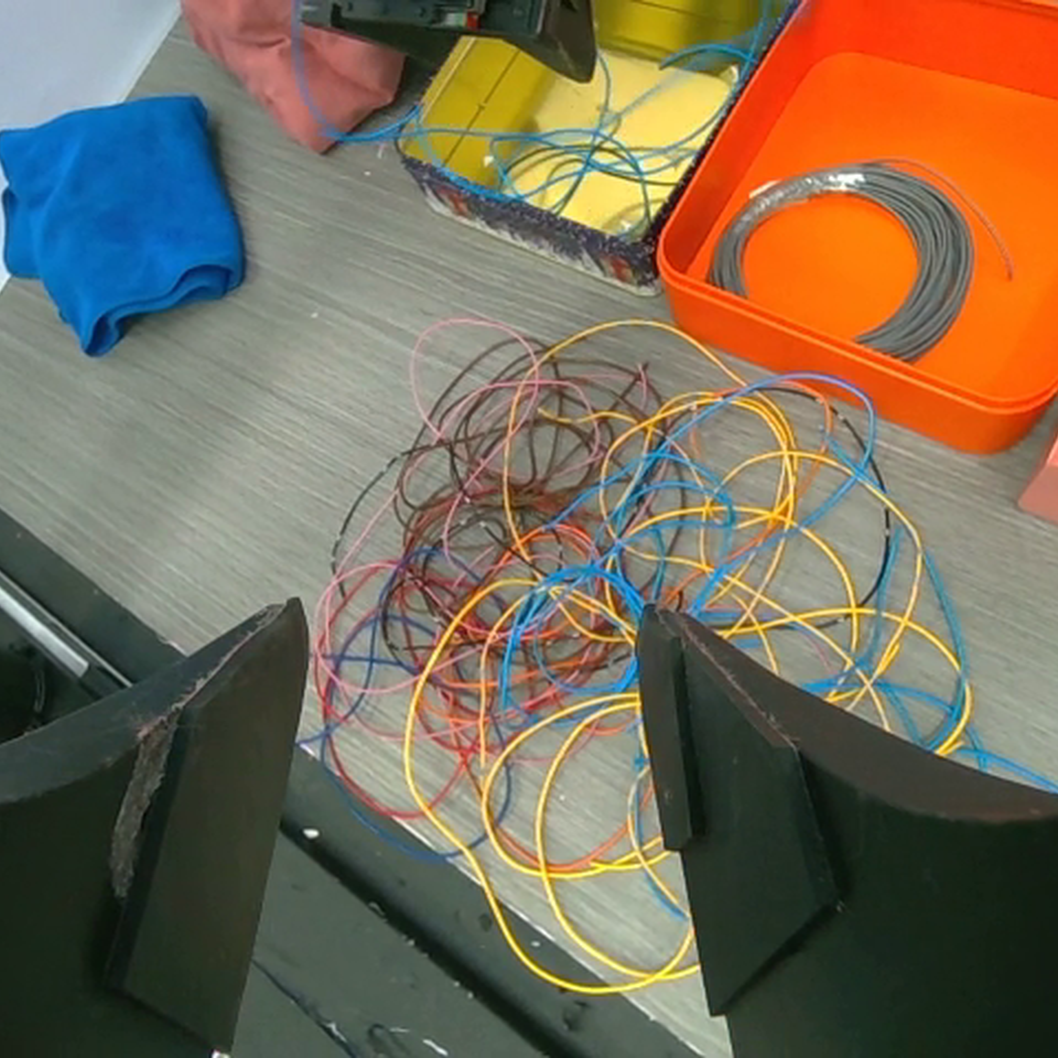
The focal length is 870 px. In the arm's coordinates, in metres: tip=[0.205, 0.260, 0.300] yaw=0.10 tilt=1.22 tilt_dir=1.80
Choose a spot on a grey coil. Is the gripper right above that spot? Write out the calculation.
Grey coil: at (937, 230)
Going straight down, the gripper lands at: (687, 746)
Gap right in the image ~ 0.141 m
Gap up in the image ~ 0.240 m
Image right, in the arm's axes = (cos(yaw), sin(yaw)) = (cos(0.10), sin(0.10)) = (0.995, 0.100)
Image up, in the arm's axes = (-sin(yaw), cos(yaw)) = (-0.100, 0.995)
Move = gap right * image right + gap up * image up = 0.141 * (0.995, 0.100) + 0.240 * (-0.100, 0.995) = (0.116, 0.253) m
Target = tip + move = (0.205, 0.260) + (0.116, 0.253) = (0.321, 0.513) m
Length of the move = sqrt(0.116**2 + 0.253**2) = 0.278 m
Lined up (within 0.02 m)? 0.278 >= 0.02, so no
